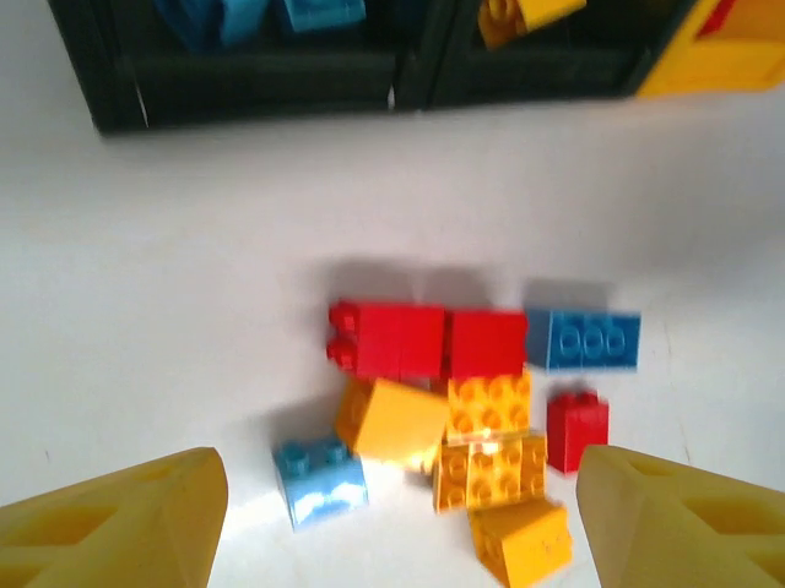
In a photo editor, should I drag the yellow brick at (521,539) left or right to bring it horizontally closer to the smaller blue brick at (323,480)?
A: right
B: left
B: left

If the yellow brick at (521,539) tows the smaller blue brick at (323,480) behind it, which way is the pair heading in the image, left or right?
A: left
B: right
B: right

